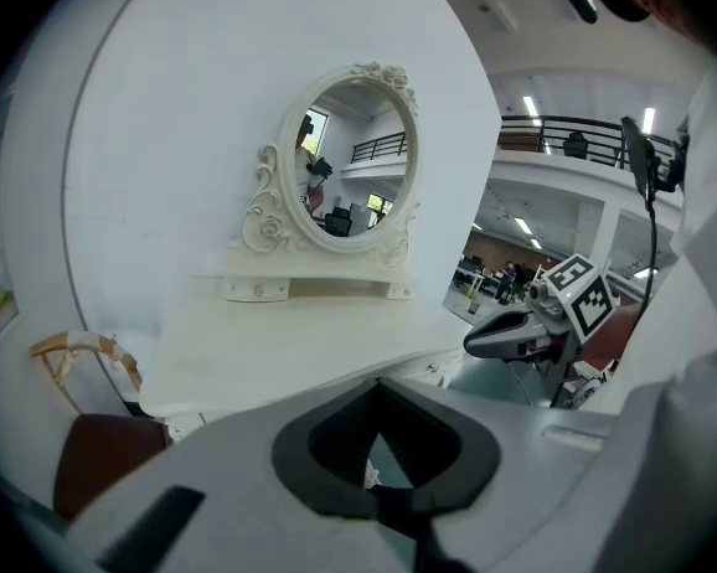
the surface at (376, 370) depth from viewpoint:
40.0 centimetres
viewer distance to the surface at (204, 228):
47.4 centimetres
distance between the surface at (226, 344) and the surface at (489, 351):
44.5 centimetres
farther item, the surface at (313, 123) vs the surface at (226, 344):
the surface at (313, 123)
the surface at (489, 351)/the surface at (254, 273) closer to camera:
the surface at (489, 351)
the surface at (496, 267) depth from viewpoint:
540.2 centimetres
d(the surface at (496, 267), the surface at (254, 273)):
701.2 centimetres
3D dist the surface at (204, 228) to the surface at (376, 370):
63.3 centimetres
